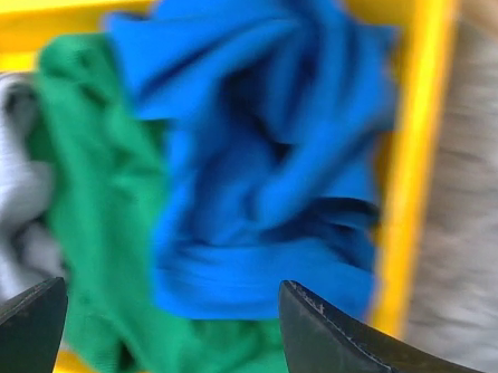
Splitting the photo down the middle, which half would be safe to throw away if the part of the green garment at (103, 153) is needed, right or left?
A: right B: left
A
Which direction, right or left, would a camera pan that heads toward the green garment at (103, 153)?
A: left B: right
A
